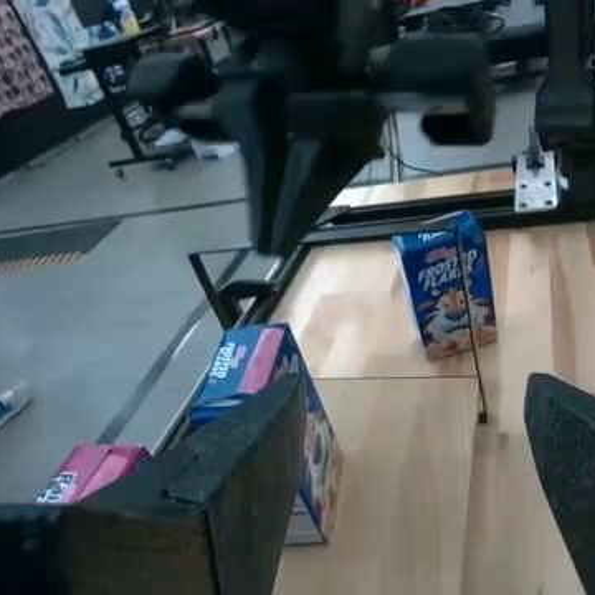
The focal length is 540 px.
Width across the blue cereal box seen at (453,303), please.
7.2 centimeters
